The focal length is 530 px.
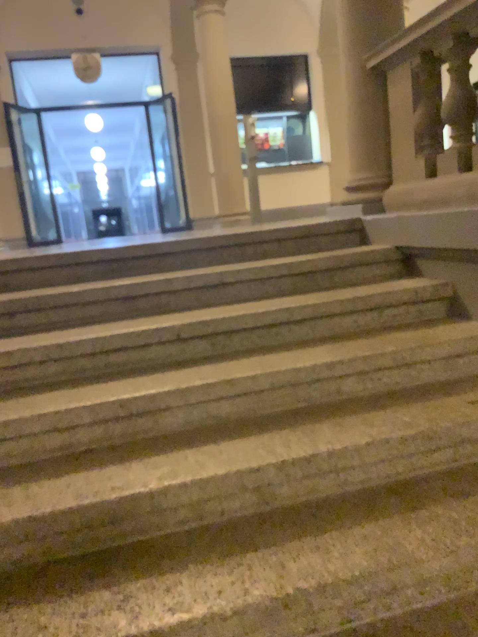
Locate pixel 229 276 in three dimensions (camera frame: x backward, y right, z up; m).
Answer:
(-2.50, -0.04, 0.17)

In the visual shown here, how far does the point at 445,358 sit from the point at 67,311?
1534 millimetres

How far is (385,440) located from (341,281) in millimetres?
1047

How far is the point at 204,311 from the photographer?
223cm

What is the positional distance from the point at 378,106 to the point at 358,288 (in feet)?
4.75

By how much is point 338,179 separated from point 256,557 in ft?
8.41

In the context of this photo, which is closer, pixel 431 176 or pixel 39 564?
pixel 39 564

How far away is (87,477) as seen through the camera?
4.91 feet

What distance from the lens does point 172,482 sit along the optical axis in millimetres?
1451

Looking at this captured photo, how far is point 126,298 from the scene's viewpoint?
7.77 ft

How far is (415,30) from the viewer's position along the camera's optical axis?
2516 millimetres

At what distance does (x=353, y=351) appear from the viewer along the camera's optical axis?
193 cm

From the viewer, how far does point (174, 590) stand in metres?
1.23

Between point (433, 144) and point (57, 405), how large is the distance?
7.02ft

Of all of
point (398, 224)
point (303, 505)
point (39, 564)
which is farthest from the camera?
point (398, 224)

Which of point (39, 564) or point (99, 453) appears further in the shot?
point (99, 453)

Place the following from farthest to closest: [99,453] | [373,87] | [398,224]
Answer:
1. [373,87]
2. [398,224]
3. [99,453]

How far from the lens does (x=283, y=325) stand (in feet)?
7.17

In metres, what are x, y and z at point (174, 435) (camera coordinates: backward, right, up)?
(-1.74, -0.21, -0.40)

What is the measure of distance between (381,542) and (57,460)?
0.98m

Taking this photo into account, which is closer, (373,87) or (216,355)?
(216,355)

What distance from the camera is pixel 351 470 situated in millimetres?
1591

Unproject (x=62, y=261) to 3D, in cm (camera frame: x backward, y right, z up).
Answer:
(-258, -85, 24)
